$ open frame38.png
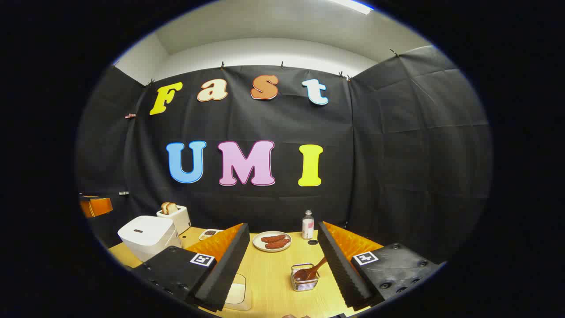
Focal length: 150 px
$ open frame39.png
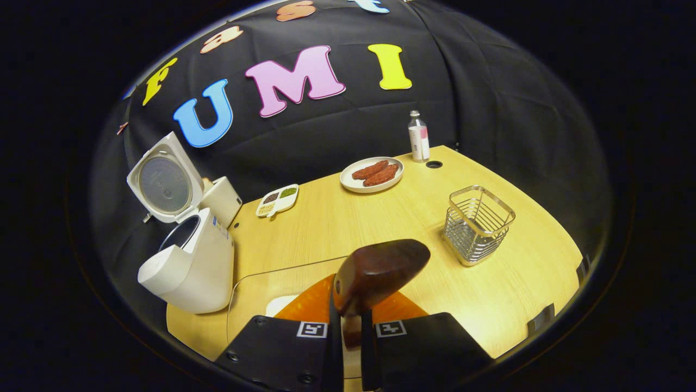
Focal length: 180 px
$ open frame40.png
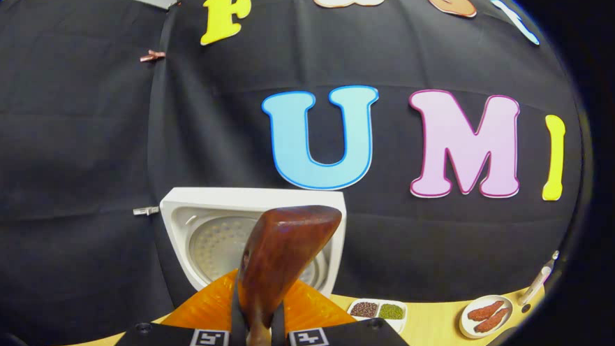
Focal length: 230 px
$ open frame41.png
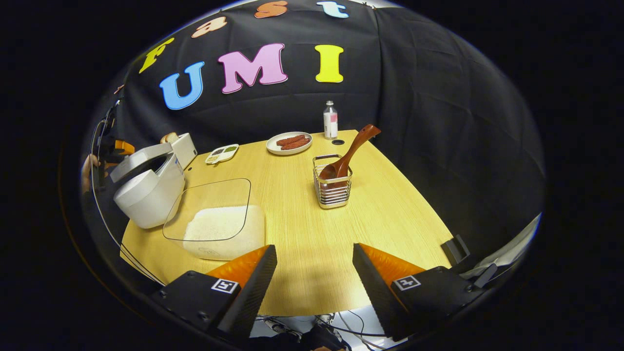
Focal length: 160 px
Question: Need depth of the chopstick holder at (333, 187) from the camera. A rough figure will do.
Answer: about 0.34m

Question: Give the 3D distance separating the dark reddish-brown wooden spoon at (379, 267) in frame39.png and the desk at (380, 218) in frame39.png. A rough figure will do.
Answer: about 0.33m

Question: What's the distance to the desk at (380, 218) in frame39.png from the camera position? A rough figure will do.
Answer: about 0.39m

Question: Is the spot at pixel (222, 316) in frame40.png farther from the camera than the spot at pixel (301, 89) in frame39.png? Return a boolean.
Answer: false

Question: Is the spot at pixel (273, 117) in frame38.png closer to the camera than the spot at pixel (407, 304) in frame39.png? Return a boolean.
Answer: false

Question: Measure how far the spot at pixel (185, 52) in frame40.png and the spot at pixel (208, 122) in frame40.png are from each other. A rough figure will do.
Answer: about 0.41m

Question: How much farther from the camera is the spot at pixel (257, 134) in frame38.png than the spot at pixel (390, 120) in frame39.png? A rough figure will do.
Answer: 0.19m

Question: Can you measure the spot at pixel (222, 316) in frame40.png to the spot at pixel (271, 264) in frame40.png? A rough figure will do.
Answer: about 0.04m

